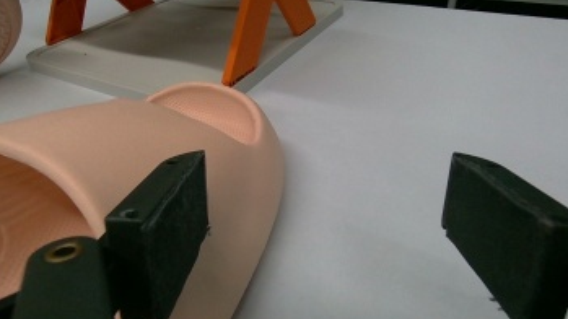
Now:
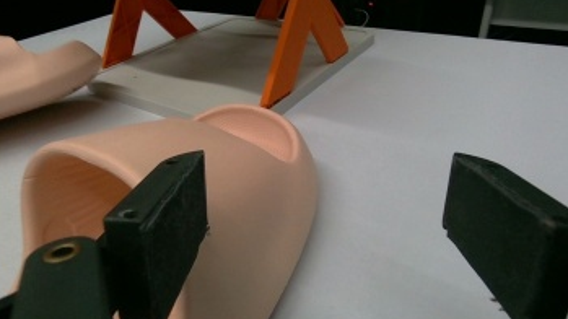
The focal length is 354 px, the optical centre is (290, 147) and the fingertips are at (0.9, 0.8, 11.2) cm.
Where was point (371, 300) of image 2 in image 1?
[344, 288]
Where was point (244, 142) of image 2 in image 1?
[202, 125]
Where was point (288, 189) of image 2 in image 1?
[251, 174]
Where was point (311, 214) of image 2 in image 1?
[278, 197]
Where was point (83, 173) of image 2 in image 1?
[6, 167]
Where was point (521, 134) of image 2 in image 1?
[493, 108]
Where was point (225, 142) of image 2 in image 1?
[181, 126]
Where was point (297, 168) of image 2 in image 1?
[260, 150]
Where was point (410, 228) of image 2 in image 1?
[384, 210]
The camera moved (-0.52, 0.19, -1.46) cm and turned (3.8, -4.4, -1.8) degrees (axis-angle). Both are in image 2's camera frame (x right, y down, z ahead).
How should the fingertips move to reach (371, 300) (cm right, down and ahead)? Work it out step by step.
In image 1: (344, 288)
Lens distortion: small
Corrected for the turn = (344, 288) rotated by (-3.8, 4.4, 1.8) degrees = (369, 320)
Disparity in y = 320 - 300 = 20 px
Pixels from centre = 320 - 147 = 173 px
Depth = (focal length * move down - pixels from centre * move ahead) / disparity = (354 * 0.19 - 173 * (-1.46)) / 20 = (67.26 - (-252.58)) / 20 = 319.84 / 20 = 16.0 cm
Right of the camera = (x - centre x) * depth / focal length = (371 - 290) * 16.0 / 354 = 3.7 cm
Down from the camera = (y - centre y) * depth / focal length = (300 - 147) * 16.0 / 354 = 6.9 cm
From the fingertips = (right, down, depth) - fingertips = (3.7, 6.9, 16.0) - (0.9, 0.8, 11.2) = (2.8, 6.1, 4.8) cm
Between the fingers? no
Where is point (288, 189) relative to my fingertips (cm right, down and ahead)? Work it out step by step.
In image 1: (251, 174)
Lens distortion: small, but the point shifts too little to triangulate reliably
Depth by eye: about 17.0 cm
Right of the camera = (x - centre x) * depth / focal length = (288 - 290) * 17.0 / 354 = -0.1 cm
Down from the camera = (y - centre y) * depth / focal length = (189 - 147) * 17.0 / 354 = 2.0 cm
From the fingertips = (right, down, depth) - fingertips = (-0.1, 2.0, 17.0) - (0.9, 0.8, 11.2) = (-1.0, 1.2, 5.8) cm
Between the fingers? no
